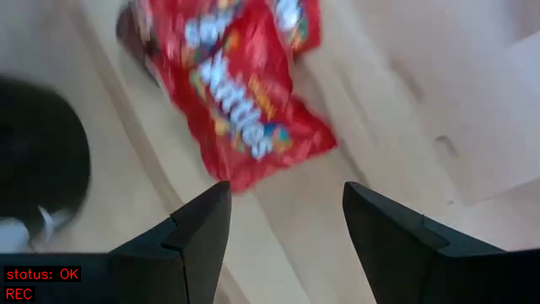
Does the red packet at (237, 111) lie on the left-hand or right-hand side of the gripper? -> Left.
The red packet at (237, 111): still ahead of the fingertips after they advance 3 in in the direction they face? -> No.
